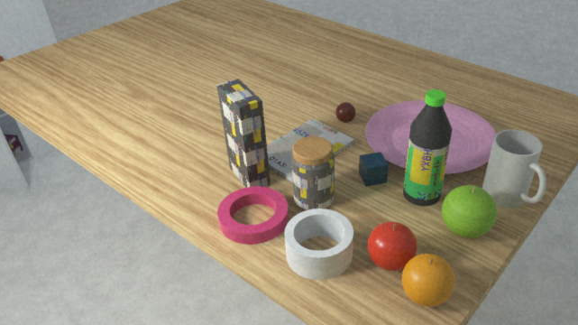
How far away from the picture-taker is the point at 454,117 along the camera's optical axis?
104.3cm

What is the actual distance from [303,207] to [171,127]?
38.6 cm

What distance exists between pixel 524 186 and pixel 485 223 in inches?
4.88

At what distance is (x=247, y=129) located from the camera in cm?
82.3

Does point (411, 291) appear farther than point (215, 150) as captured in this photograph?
No

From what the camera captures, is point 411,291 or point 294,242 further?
point 294,242

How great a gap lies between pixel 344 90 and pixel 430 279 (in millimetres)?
624

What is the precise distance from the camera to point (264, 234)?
0.792 metres

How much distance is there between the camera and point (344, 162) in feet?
3.144

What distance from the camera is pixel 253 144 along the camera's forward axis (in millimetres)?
846

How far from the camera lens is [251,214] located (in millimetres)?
856

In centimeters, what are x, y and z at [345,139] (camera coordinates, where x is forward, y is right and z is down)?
(100.1, 11.3, -4.6)

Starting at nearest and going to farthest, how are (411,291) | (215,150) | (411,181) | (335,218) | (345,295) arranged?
1. (411,291)
2. (345,295)
3. (335,218)
4. (411,181)
5. (215,150)

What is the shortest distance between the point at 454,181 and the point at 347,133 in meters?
0.247

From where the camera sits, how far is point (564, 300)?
146.1 centimetres

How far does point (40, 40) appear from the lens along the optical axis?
2.029 meters

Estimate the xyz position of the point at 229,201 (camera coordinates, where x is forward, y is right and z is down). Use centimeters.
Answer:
(84.8, -9.8, 6.5)
